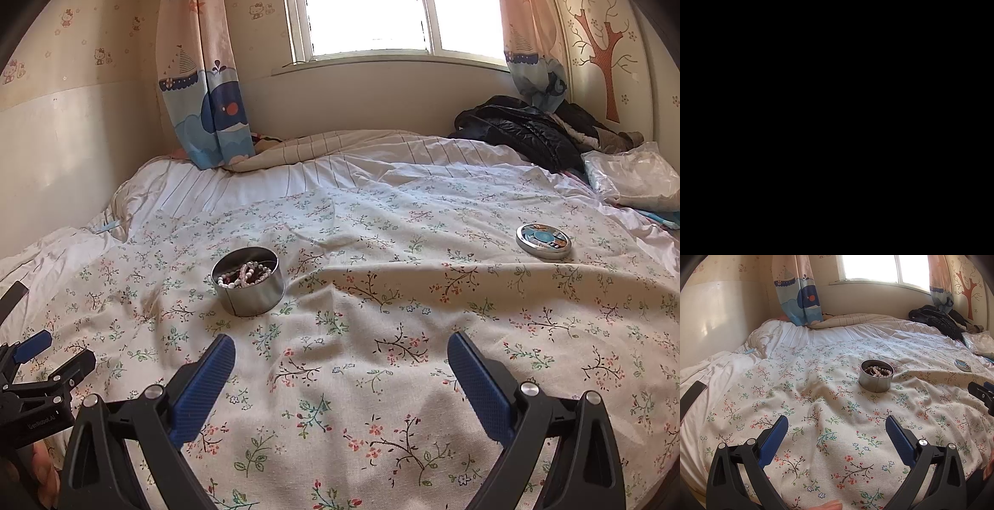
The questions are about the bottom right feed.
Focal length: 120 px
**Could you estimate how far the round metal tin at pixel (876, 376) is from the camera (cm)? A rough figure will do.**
Its depth is about 32 centimetres.

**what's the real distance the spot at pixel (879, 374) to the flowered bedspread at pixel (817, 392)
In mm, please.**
They're about 175 millimetres apart.

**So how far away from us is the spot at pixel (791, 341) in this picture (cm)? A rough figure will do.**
That's 69 centimetres.

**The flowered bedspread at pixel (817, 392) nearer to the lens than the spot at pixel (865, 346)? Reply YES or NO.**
YES

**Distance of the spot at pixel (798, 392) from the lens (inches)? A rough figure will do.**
Somewhere near 14 inches.

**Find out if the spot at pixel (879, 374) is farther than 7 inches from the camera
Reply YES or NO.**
YES

